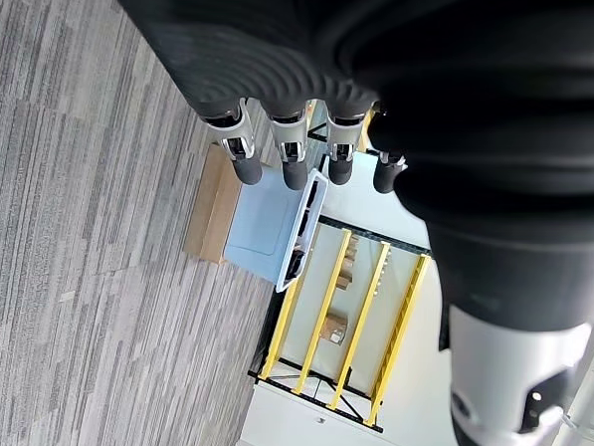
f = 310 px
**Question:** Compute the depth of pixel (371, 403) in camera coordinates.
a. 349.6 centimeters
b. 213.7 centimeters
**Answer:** b

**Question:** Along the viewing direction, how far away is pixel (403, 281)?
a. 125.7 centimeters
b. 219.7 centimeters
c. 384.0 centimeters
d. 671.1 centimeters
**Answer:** b

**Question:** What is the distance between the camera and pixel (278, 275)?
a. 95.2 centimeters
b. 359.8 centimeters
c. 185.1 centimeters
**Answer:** a

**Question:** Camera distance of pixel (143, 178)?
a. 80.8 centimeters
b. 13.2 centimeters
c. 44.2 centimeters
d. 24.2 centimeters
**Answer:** a

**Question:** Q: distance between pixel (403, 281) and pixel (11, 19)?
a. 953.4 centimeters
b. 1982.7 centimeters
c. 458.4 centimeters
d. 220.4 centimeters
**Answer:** d

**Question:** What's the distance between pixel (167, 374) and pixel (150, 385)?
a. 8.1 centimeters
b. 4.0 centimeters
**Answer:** a

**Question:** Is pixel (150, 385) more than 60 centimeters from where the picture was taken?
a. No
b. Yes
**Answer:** b

